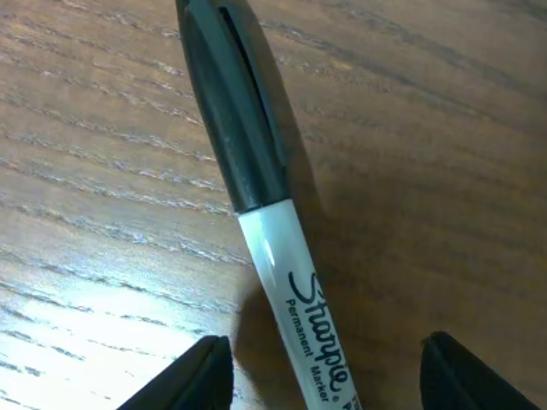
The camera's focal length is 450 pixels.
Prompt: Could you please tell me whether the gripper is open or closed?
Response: It is open.

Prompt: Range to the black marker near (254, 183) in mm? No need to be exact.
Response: 95

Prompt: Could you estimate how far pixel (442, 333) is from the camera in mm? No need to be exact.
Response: 87

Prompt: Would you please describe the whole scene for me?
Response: A Sharpie permanent marker with a dark cap and a pale barrel lies diagonally on a brown, grained surface. Two black gripper fingers show at the bottom edge of the view, and the marker's lower end lies between them. Light reflects off the surface on the left, and the marker casts a shadow to its right.

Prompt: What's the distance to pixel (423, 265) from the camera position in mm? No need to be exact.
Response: 102

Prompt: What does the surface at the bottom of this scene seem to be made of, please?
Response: It seems to be made of wood, or something with a wood-grain finish.

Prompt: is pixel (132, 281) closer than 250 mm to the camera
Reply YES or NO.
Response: YES.

